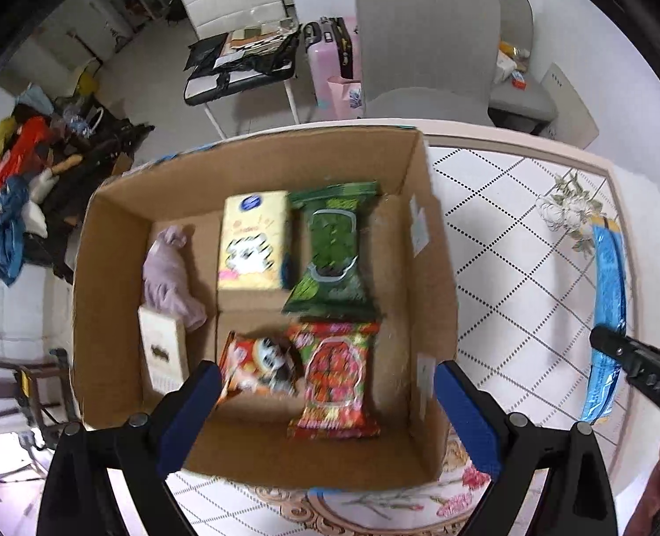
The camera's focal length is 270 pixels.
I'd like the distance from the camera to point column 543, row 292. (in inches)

9.6

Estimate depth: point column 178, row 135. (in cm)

125.6

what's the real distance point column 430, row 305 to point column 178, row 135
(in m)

1.635

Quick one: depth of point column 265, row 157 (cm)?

20.9

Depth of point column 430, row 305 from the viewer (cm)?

18.9

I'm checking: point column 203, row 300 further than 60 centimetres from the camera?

no

